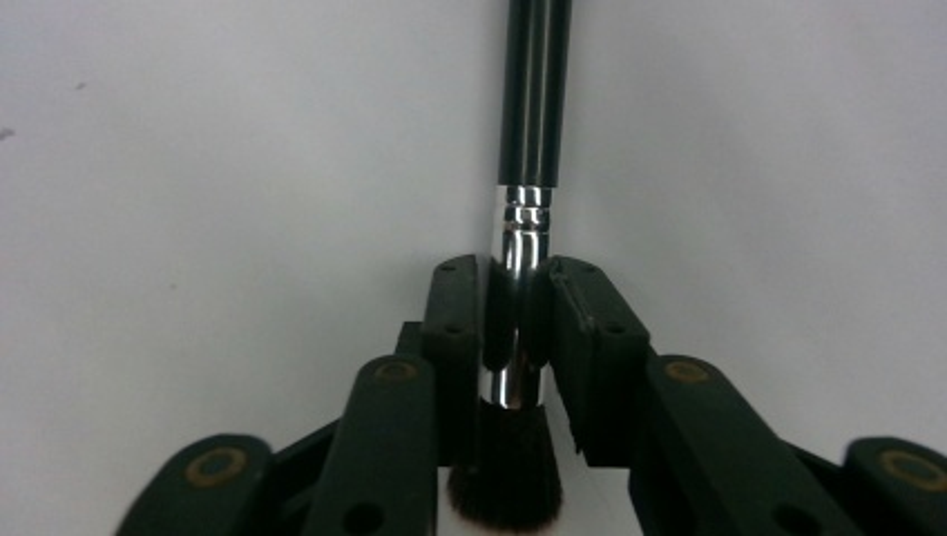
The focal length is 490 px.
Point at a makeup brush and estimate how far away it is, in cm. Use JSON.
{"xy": [503, 490], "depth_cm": 8.9}
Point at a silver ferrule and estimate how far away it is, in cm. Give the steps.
Pixel: (510, 378)
Opposite edges: (511, 408), (525, 187)
Apparent size = sqrt((525 - 511)^2 + (408 - 187)^2) = 221 px
Actual size: about 4.1 cm
Distance from the camera = focal length * actual size / apparent size = 490 * 4.1 / 221 = 9.1 cm
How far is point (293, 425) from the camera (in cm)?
11.2
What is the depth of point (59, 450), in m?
0.109
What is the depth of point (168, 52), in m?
0.093
